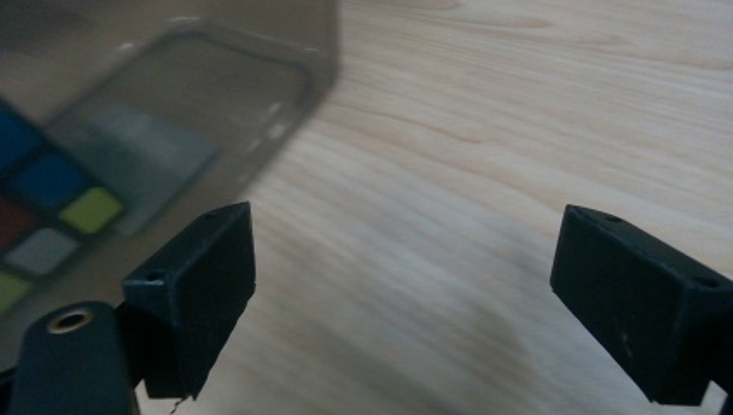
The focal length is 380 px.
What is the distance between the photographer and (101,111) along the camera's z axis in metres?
0.18

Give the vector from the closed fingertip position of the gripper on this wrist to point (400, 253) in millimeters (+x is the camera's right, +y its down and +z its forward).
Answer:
(3, 10, 20)

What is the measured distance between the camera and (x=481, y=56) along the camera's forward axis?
0.613ft

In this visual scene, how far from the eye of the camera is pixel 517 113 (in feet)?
0.54

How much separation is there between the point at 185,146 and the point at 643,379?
17.5 centimetres

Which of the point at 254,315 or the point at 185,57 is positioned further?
the point at 185,57

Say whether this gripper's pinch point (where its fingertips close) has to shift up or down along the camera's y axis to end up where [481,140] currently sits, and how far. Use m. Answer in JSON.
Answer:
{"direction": "up", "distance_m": 0.034}

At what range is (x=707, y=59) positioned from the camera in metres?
0.17

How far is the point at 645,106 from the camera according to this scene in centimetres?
16.0

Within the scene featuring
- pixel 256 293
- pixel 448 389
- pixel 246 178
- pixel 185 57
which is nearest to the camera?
pixel 448 389

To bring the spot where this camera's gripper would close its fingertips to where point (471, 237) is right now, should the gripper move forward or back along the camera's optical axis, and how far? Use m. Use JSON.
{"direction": "forward", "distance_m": 0.021}

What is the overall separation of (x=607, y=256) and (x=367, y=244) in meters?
0.08

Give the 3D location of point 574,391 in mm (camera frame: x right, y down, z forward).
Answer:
(59, 52, 105)

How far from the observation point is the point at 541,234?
0.433 feet

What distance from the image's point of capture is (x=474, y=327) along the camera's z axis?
0.382ft

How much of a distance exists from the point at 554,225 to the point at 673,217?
0.04 m

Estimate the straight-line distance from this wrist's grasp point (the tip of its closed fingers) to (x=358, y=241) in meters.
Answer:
0.03

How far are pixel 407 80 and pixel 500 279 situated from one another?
0.10 meters

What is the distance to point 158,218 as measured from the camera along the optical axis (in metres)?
0.15

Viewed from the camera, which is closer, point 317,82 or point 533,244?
point 533,244

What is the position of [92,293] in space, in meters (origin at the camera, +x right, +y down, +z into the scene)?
(-0.096, 0.030, 0.131)

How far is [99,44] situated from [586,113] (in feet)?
0.87

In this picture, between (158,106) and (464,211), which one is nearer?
(464,211)

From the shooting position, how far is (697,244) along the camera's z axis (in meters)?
0.12

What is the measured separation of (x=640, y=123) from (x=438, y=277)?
112 millimetres

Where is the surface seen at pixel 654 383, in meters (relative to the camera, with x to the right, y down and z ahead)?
(0.051, 0.031, 0.066)

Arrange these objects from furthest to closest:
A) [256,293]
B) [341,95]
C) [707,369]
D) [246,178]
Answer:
[341,95] → [246,178] → [256,293] → [707,369]
